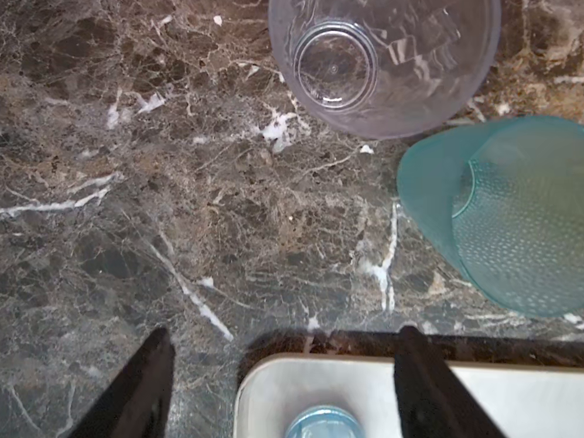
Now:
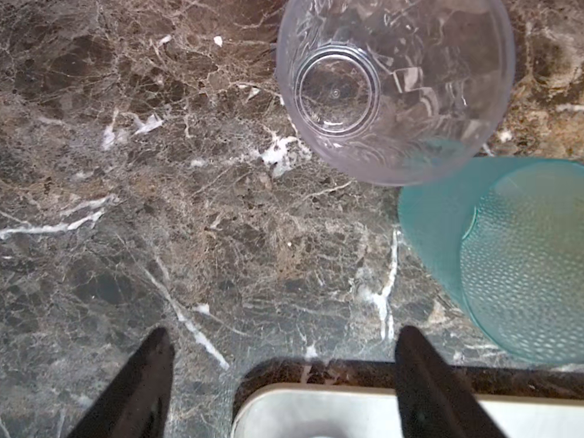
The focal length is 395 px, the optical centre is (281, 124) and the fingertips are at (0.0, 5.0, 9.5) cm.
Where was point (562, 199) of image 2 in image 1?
[556, 162]
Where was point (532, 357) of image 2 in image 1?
[526, 311]
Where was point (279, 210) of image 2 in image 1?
[279, 185]
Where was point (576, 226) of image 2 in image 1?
[570, 189]
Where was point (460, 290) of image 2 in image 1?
[458, 258]
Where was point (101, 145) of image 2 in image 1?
[106, 124]
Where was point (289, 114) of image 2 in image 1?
[290, 91]
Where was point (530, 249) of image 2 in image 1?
[526, 215]
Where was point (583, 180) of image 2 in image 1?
[574, 138]
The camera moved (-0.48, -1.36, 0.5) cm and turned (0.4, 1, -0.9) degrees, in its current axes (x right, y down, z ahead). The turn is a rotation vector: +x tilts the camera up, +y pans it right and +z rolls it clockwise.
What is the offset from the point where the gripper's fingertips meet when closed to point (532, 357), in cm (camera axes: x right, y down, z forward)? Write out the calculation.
Same point in image 1: (526, 311)
Lens distortion: small
Corrected for the turn = (526, 311) rotated by (-0.4, -1, 0.9) degrees = (514, 316)
Parallax in y = 316 - 357 = -41 px
Pixels from centre = 316 - 124 = 192 px
Depth = (focal length · move down - pixels from centre · move ahead) / parallax = (395 · (-1.36) - 192 · 0.5) / (-41) = (-537.2 - 96) / (-41) = -633.2 / (-41) = 15.4 cm
Right of the camera ≈ 9.8 cm
Down from the camera ≈ 8.5 cm
Offset = (right, down, depth) - fingertips = (9.8, 8.5, 15.4) - (0.0, 5.0, 9.5) = (9.8, 3.5, 5.9) cm
Would closing now pinch that exact spot? no
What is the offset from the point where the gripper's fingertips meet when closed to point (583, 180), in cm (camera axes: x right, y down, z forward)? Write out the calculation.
Same point in image 1: (574, 138)
Lens distortion: small, but non-square pixels can throw off triangulation
Depth by eye ≈ 16.2 cm
Right of the camera ≈ 12.4 cm
Down from the camera ≈ 2.1 cm
Offset = (right, down, depth) - fingertips = (12.4, 2.1, 16.2) - (0.0, 5.0, 9.5) = (12.4, -2.9, 6.7) cm
Would closing now pinch that exact spot? no
